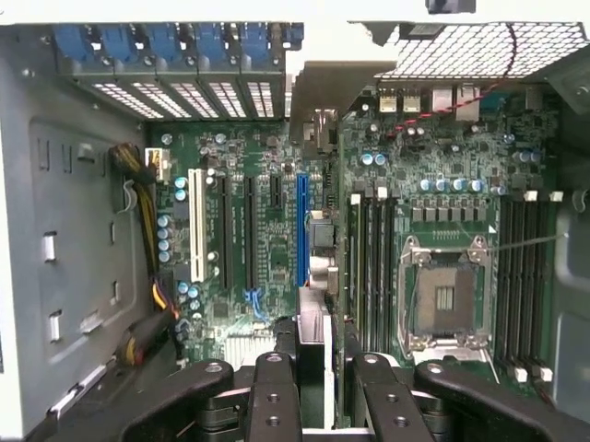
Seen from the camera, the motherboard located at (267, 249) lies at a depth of 29 centimetres.
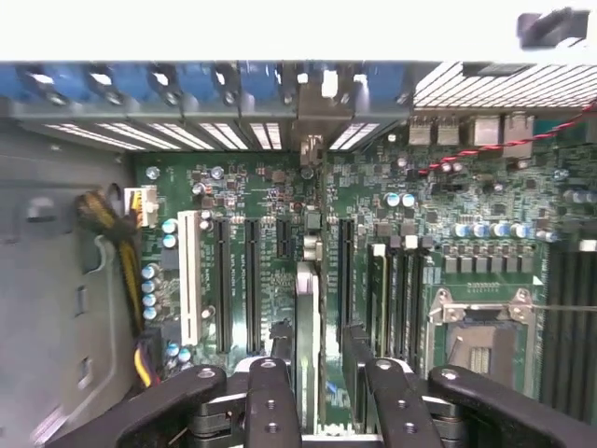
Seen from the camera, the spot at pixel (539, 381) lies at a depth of 26 centimetres.
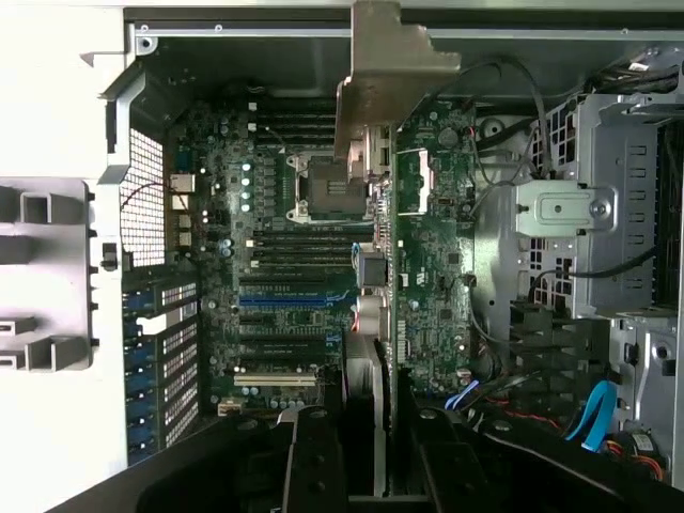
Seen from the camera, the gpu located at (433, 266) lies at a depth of 44 centimetres.
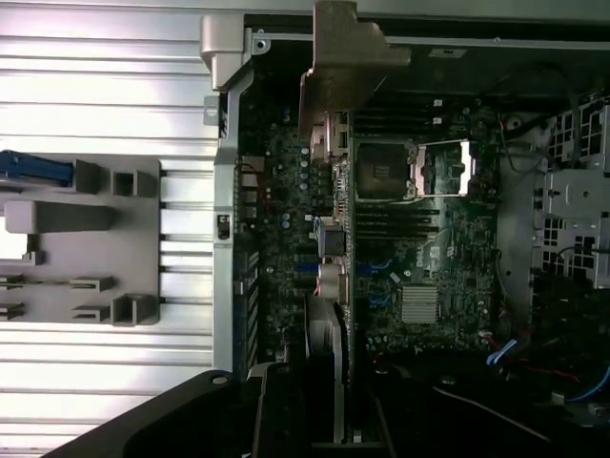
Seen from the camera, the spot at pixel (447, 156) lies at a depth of 44 centimetres.
